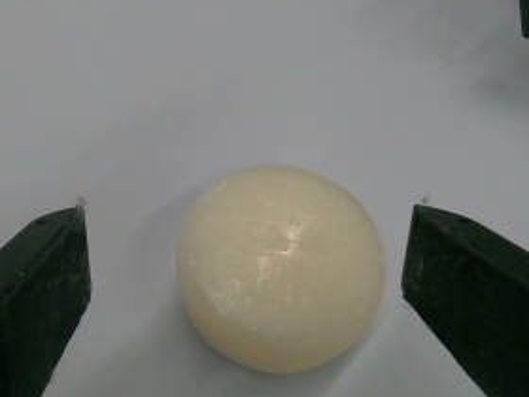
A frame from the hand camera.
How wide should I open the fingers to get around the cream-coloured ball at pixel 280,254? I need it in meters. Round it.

Around 0.07 m.

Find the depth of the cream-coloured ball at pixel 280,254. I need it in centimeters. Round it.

Around 12 cm.

